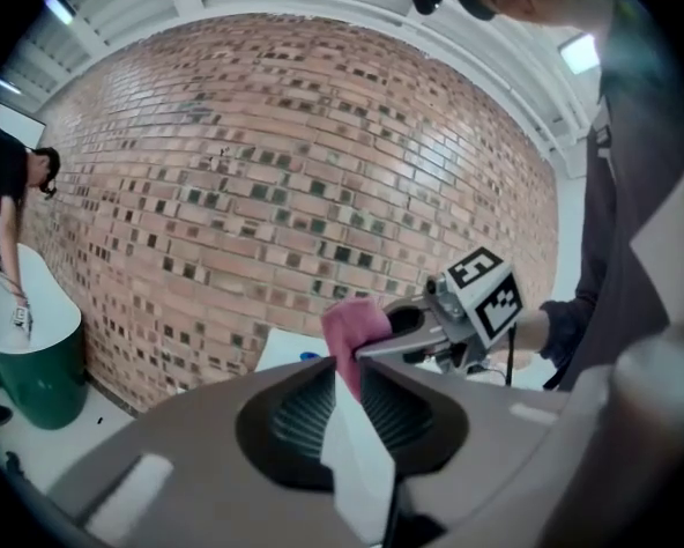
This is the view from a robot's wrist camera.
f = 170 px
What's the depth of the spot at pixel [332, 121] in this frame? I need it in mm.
501 millimetres
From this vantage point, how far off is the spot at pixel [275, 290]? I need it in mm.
523 millimetres
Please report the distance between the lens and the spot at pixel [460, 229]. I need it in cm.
62.0 centimetres
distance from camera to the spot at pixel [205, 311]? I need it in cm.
48.8 centimetres
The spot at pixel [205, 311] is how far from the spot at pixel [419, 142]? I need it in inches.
39.5 inches
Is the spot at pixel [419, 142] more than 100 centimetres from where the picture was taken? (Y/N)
N
